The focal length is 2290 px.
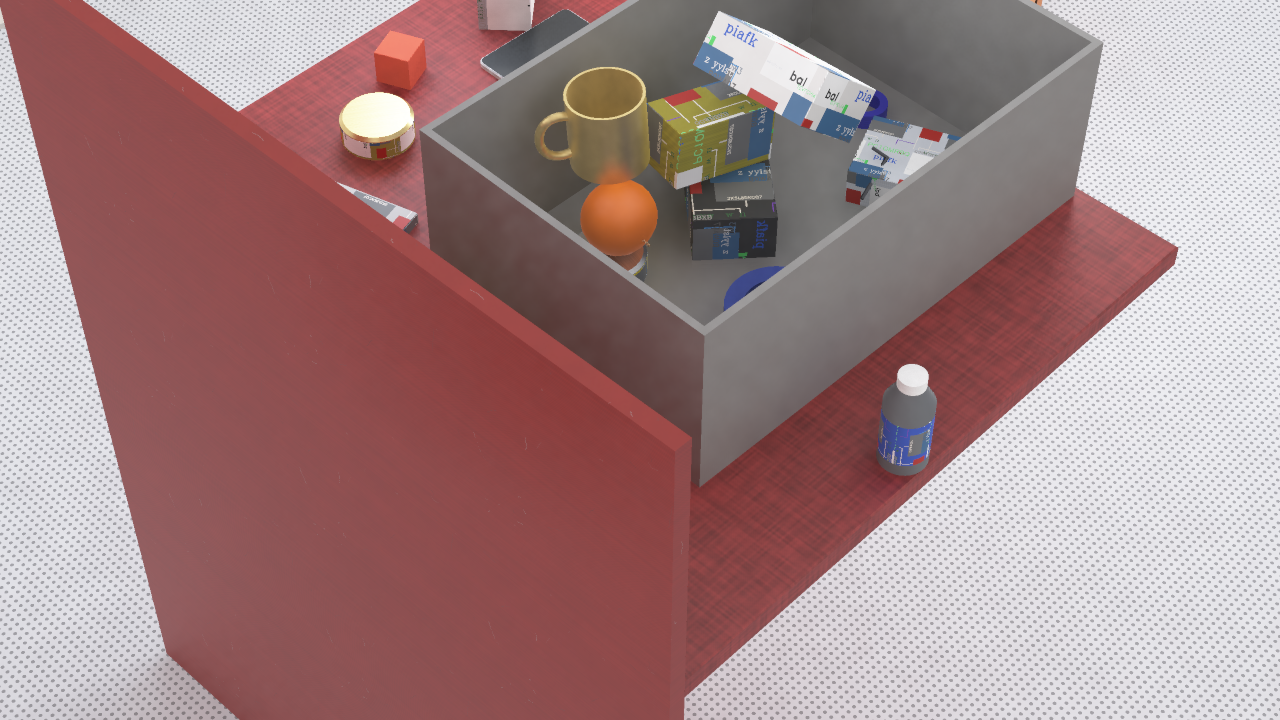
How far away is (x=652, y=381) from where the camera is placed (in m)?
2.23

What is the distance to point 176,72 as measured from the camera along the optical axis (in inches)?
84.61

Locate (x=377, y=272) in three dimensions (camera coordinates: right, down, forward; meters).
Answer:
(-0.234, -0.078, 2.042)

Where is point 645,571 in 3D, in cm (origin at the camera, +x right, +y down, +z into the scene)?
(0.5, 18.3, 198.8)

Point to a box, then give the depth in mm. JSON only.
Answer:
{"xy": [784, 77], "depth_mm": 2338}

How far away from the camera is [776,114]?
2.65 m

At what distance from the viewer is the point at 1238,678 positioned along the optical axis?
3128mm

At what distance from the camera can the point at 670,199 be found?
100.58 inches

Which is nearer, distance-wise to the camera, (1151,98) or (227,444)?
(227,444)

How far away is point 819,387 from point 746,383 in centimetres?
14.8

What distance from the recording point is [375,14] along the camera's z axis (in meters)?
4.09

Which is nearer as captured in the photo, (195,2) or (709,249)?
(709,249)

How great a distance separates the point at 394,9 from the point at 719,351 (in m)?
2.10

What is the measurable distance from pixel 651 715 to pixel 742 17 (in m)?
0.87

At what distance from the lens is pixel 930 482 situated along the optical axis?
3361 mm

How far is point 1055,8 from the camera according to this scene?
4104 millimetres

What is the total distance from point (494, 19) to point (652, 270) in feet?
1.48

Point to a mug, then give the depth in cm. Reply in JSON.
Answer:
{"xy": [602, 126], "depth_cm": 234.4}
